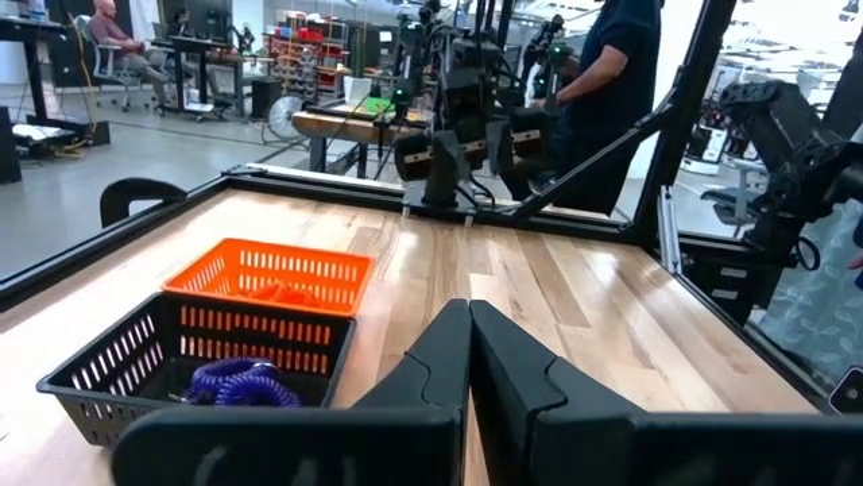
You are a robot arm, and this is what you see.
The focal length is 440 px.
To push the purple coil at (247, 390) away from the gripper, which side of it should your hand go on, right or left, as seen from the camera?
right
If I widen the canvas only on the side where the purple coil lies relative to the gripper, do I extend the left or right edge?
left
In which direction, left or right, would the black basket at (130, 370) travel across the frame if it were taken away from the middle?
left
